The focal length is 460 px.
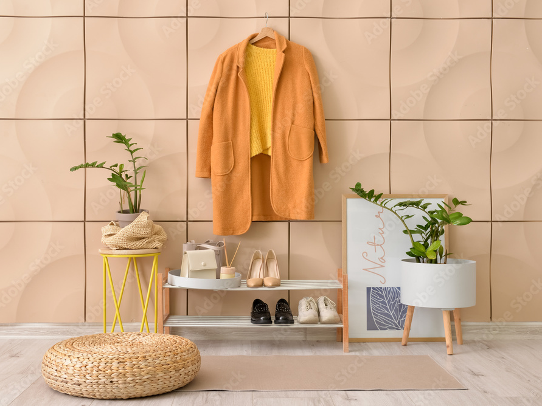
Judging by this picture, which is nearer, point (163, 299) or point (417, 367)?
point (417, 367)

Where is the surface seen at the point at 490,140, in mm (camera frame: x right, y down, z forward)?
(1263, -359, 2700)

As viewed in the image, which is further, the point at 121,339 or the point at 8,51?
the point at 8,51

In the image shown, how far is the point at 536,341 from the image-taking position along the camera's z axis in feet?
8.66

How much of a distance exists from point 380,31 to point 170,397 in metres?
2.19

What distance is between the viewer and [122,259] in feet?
8.65

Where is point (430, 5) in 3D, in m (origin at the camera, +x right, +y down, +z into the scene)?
(0.91, -1.13, 2.67)

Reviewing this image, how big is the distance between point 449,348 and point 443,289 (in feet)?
1.03

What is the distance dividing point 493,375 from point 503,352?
0.42 m

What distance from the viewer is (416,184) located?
2.69 metres

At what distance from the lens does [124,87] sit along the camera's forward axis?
2.62 meters

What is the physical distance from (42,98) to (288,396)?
2083mm

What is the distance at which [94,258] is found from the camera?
8.62 feet

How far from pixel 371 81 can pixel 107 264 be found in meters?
1.80

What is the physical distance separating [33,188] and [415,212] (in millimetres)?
2173

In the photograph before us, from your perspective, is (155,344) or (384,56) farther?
(384,56)

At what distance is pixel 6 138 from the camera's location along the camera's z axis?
2.60m

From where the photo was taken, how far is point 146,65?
8.60 ft

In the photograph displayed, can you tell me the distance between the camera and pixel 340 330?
262 cm

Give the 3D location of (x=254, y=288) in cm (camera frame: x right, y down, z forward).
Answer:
(-9, 44, 240)

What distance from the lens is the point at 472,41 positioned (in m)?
2.68
